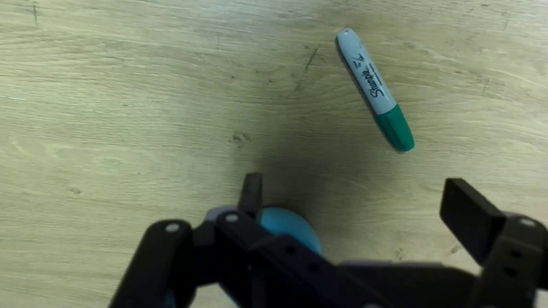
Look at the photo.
As far as I can tell, pixel (38, 117) is 32.0 cm from the camera.
Pixel (138, 182) lies at a distance from pixel (363, 280) of about 31.1 cm.
Pixel (437, 29) and pixel (26, 301) differ in depth, and the closer of them is pixel (437, 29).
Of pixel (363, 280) and pixel (138, 182), the one in front from the camera's view is pixel (363, 280).
